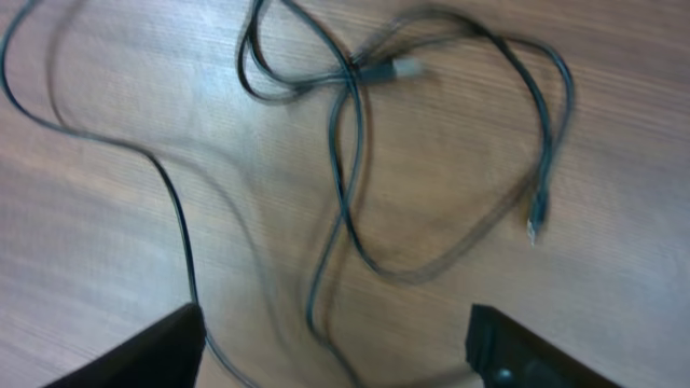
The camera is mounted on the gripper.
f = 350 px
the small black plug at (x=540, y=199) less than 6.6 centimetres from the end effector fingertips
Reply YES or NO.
NO.
